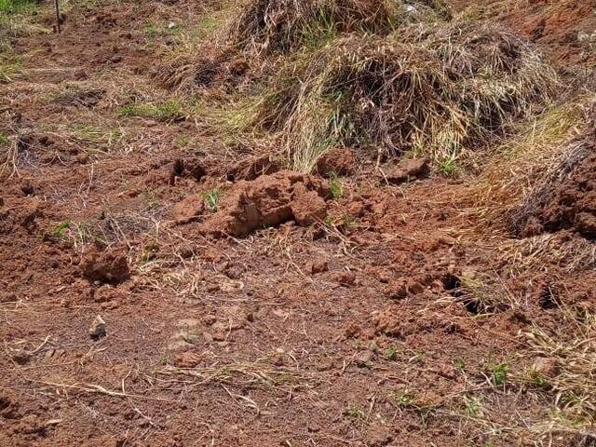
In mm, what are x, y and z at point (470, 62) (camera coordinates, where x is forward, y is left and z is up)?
(5496, -1228, 1142)

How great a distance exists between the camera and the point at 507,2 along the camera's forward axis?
7.57m

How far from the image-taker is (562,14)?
668 cm

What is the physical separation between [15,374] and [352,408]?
4.43 ft

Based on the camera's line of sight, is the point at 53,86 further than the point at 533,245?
Yes

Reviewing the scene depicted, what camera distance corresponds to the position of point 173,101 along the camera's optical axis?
20.3ft

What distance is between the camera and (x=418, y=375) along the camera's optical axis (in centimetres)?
310

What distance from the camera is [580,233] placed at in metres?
3.78

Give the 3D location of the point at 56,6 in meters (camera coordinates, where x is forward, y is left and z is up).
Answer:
(8.67, 2.71, 2.43)

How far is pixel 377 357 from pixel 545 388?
2.20ft

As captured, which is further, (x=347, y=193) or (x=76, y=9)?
(x=76, y=9)

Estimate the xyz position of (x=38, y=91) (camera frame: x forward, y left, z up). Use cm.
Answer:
(648, 217, 110)

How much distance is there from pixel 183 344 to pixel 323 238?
1.18 meters

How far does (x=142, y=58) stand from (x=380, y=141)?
10.5 feet

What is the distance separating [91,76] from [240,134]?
2098 millimetres

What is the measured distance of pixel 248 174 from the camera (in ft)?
15.8

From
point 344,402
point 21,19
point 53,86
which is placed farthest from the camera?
point 21,19

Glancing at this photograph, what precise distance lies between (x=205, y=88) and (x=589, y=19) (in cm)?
324

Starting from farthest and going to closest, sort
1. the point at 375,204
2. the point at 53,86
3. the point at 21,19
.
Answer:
the point at 21,19
the point at 53,86
the point at 375,204

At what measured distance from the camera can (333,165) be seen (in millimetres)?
4906

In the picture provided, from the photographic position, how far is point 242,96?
20.6 ft

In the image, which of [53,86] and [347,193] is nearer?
[347,193]

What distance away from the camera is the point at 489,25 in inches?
234
